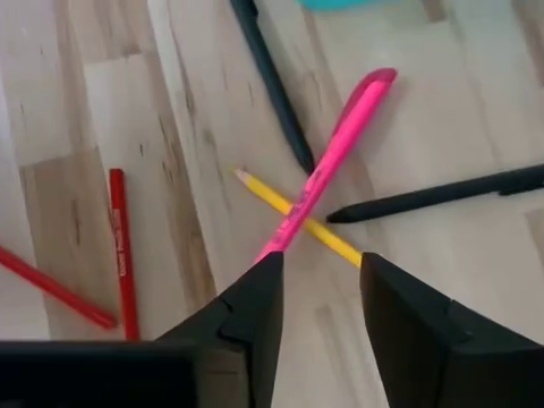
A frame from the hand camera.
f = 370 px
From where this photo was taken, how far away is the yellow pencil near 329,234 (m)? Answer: 0.20 m
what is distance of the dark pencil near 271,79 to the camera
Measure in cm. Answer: 21 cm
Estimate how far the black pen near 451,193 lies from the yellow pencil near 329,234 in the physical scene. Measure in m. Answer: 0.07 m
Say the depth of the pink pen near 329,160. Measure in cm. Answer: 20 cm
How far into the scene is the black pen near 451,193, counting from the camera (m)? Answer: 0.20 m
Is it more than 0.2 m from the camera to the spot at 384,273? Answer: nope
